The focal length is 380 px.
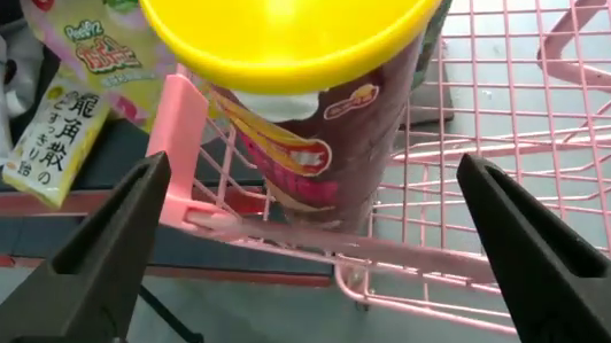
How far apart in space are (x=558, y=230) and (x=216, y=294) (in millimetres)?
872

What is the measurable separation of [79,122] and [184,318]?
0.585 metres

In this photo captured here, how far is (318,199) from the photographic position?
14.9 centimetres

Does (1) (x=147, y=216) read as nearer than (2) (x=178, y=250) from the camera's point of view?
Yes

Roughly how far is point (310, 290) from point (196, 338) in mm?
256

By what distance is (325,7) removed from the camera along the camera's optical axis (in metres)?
0.073

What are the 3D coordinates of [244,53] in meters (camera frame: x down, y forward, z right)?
(-0.023, 0.072, -0.012)

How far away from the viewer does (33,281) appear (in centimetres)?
7.0

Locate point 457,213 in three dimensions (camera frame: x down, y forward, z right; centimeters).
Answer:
(9.2, 83.2, 32.4)

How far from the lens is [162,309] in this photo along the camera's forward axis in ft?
2.566

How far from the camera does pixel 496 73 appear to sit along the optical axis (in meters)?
0.987

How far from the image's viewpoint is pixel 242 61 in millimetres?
72

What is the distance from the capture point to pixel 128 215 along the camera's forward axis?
0.291ft

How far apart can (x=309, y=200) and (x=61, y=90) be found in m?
0.495

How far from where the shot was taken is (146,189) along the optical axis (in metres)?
0.099

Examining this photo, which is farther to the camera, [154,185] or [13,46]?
[13,46]

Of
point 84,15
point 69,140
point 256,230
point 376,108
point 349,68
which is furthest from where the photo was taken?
point 69,140

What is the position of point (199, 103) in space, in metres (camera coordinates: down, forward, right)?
(-0.037, 0.204, -0.058)

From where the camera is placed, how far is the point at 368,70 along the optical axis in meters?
0.076

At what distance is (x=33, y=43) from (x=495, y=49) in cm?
101.3

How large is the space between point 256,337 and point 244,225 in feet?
2.460

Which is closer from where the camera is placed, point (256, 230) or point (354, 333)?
point (256, 230)

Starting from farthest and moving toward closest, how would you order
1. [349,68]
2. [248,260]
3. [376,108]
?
1. [248,260]
2. [376,108]
3. [349,68]
